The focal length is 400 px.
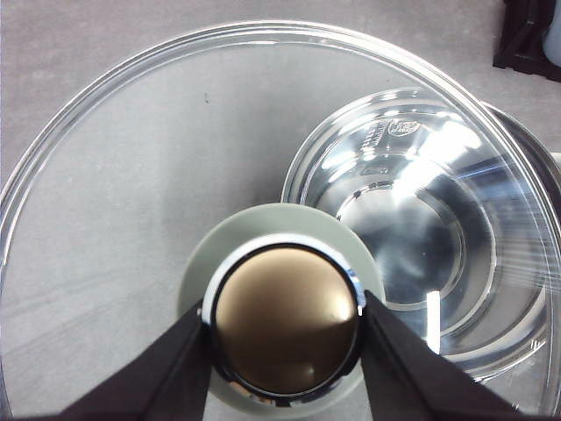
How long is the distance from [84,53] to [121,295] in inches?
13.18

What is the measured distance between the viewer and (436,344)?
0.373m

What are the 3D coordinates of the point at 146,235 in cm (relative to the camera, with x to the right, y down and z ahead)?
(-16.9, 3.0, 46.5)

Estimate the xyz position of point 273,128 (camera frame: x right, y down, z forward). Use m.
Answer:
(-0.024, -0.103, 0.505)

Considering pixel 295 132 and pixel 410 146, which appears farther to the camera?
pixel 295 132

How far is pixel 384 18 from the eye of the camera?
0.554m

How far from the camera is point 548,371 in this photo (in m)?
0.163

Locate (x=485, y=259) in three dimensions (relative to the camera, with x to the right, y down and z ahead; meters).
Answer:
(0.192, 0.049, 0.398)

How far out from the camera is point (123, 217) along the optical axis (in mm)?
472

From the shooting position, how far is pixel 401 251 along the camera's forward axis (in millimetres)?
429

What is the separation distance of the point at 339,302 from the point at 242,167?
399 millimetres

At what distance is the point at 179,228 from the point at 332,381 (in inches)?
15.45

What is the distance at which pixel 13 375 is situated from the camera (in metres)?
0.419

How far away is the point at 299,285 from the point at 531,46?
0.529 metres

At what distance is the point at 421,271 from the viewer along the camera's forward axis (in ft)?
1.383

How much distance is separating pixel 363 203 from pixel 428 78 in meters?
0.278

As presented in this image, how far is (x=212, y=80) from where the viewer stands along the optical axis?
0.527m

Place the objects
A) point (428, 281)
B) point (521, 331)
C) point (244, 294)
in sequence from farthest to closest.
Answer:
1. point (428, 281)
2. point (521, 331)
3. point (244, 294)

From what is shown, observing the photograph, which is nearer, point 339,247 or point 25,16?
point 339,247

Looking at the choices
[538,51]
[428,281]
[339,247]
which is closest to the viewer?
[339,247]

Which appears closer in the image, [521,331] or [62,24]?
[521,331]

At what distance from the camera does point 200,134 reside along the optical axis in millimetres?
503

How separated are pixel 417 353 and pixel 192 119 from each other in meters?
0.473
